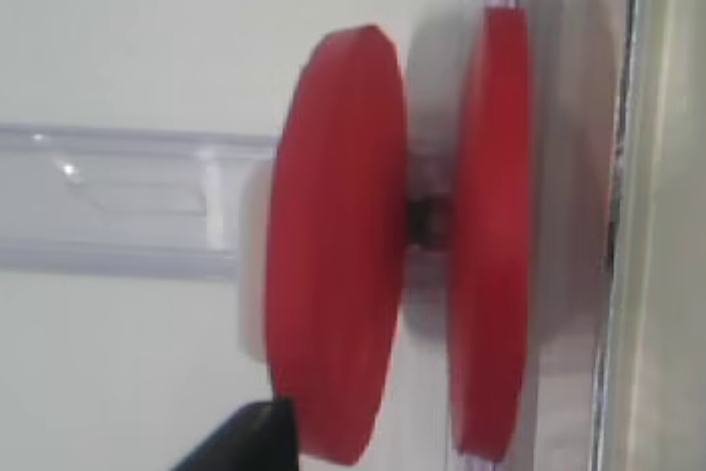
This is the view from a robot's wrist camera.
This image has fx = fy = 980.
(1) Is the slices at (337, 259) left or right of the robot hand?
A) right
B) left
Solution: B)
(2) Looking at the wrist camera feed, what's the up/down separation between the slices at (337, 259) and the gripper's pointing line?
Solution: Up 0.7 cm.
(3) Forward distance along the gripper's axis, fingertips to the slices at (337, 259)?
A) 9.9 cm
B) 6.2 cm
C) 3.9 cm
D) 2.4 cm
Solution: C)
